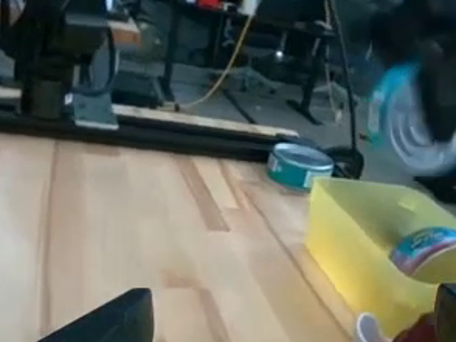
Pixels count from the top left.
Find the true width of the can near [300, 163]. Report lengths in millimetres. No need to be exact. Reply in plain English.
About 82 millimetres.
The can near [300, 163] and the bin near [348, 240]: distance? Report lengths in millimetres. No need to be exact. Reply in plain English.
The distance is about 237 millimetres.
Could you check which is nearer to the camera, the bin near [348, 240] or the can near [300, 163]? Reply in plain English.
The bin is closer.
